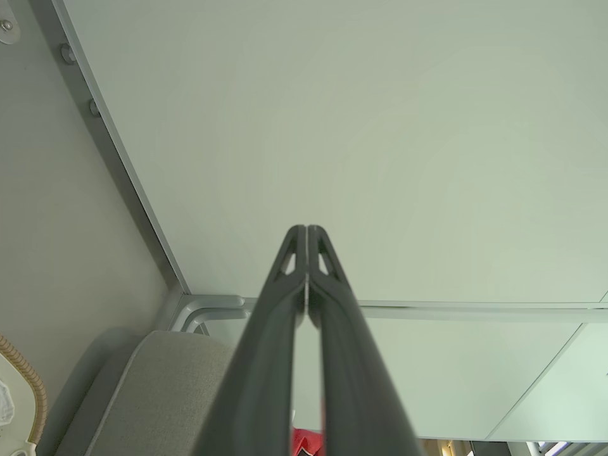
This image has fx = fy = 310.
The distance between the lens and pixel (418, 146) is 57.2 cm.
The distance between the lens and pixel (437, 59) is 47.3 cm.
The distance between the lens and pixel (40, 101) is 51.5 cm.
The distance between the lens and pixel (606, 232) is 64.0 cm.
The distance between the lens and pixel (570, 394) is 109.5 cm.
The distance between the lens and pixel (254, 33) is 47.6 cm.
